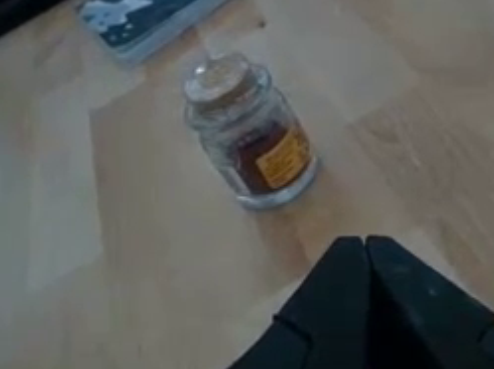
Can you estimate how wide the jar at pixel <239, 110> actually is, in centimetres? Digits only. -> 3.9
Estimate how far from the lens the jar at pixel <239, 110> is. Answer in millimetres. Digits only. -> 253
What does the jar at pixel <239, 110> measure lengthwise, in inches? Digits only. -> 2.6
